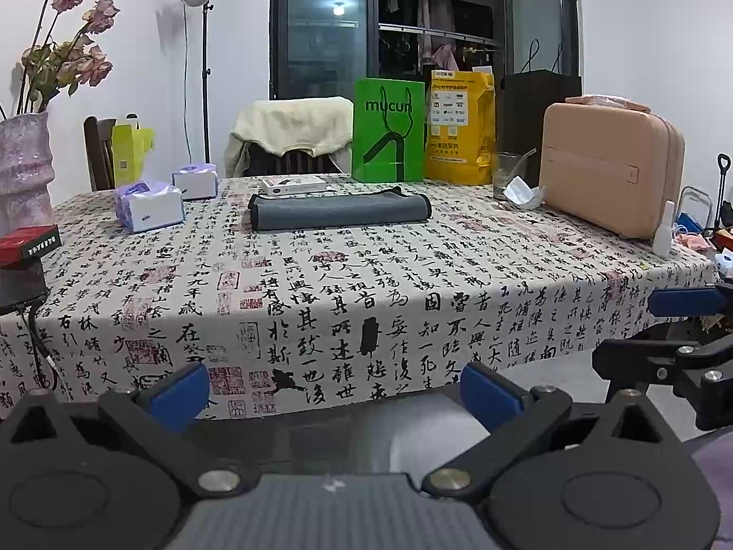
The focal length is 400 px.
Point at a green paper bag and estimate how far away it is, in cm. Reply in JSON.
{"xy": [389, 110], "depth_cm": 91.8}
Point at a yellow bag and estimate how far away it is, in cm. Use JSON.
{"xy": [462, 108], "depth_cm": 91.6}
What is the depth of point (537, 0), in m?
2.179
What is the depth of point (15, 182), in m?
0.540
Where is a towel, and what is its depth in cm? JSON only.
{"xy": [316, 127], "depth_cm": 170.8}
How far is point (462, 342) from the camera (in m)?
0.417
